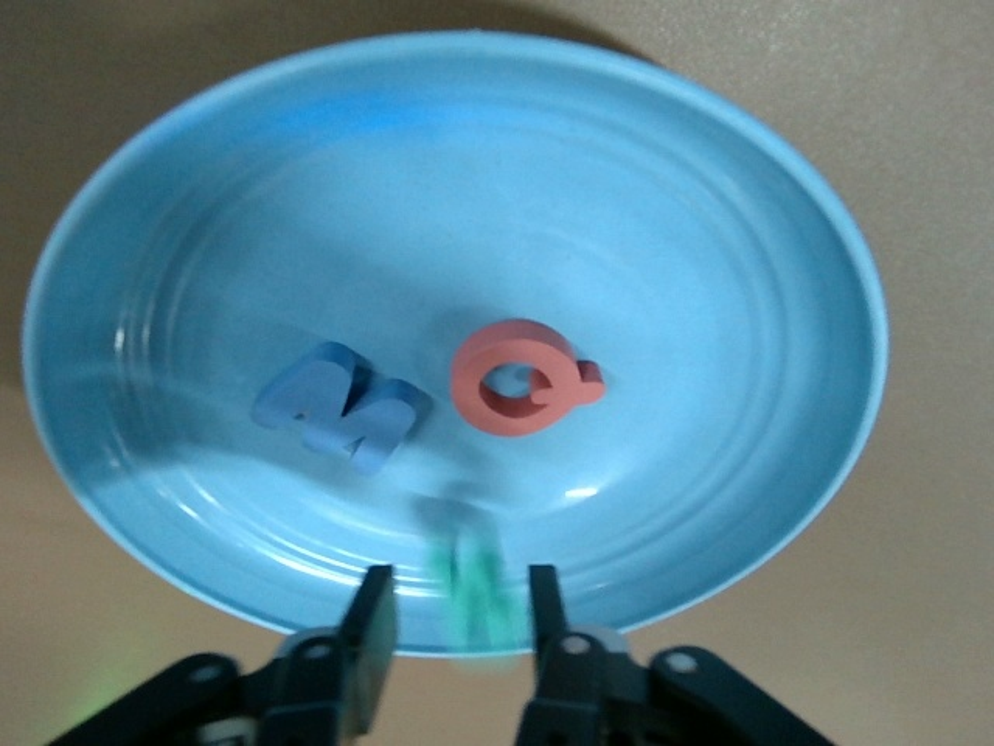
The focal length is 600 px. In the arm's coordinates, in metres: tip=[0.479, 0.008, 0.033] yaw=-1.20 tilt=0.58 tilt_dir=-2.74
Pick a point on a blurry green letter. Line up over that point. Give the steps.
Blurry green letter: pixel (471, 583)
Spot straight below the gripper: (462, 516)
Error right in the picture ≈ 0.001 m
Error up in the picture ≈ -0.025 m
Picture right, in the arm's axes = (cos(yaw), sin(yaw)) = (cos(-1.20), sin(-1.20)) = (0.362, -0.932)
Picture up, in the arm's axes = (-sin(yaw), cos(yaw)) = (0.932, 0.362)
Move = error right × picture right + error up × picture up = 0.001 × (0.362, -0.932) + (-0.025) × (0.932, 0.362) = (-0.023, -0.010) m
Goal = tip + move = (0.479, 0.008) + (-0.023, -0.010) = (0.456, -0.002) m
Length of the move = √((-0.023)² + (-0.010)²) = 0.025 m
Lined up already (within 0.02 m)? 0.025 ≥ 0.02, so no
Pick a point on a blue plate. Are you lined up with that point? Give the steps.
Blue plate: pixel (746, 202)
Spot straight below the gripper: (462, 516)
Error right in the picture ≈ 0.059 m
Error up in the picture ≈ 0.102 m
Picture right, in the arm's axes = (cos(yaw), sin(yaw)) = (cos(-1.20), sin(-1.20)) = (0.362, -0.932)
Picture up, in the arm's axes = (-sin(yaw), cos(yaw)) = (0.932, 0.362)
Move = error right × picture right + error up × picture up = 0.059 × (0.362, -0.932) + 0.102 × (0.932, 0.362) = (0.116, -0.018) m
Goal = tip + move = (0.479, 0.008) + (0.116, -0.018) = (0.595, -0.010) m
Length of the move = √(0.116² + (-0.018)²) = 0.117 m
Lined up (within 0.02 m)? 0.117 ≥ 0.02, so no
